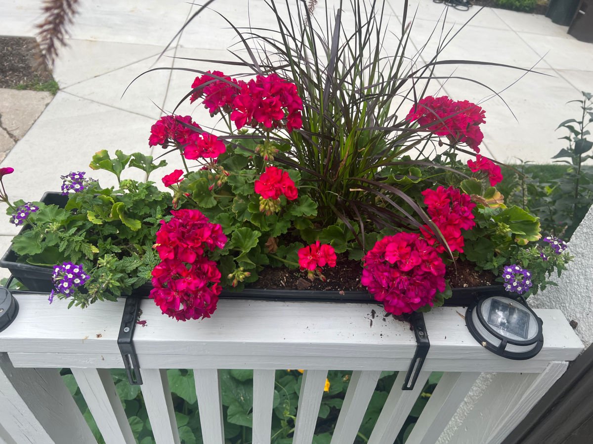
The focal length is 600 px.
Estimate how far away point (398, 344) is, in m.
0.849
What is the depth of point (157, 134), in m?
0.892
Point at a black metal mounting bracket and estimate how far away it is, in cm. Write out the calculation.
Pixel: (128, 340)
Opposite edges: (129, 296), (131, 385)
Apparent size = √((131 - 129)² + (385 - 296)²) = 89 px
Real size ≈ 12.5 cm
Depth = focal length · real size / apparent size = 600 · 12.5 / 89 = 84.3 cm
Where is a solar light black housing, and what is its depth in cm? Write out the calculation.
Pixel: (506, 326)
Opposite edges: (467, 307), (542, 346)
Apparent size = √((542 - 467)² + (346 - 307)²) = 85 px
Real size ≈ 12.2 cm
Depth = focal length · real size / apparent size = 600 · 12.2 / 85 = 86.1 cm
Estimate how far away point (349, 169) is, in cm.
92.8
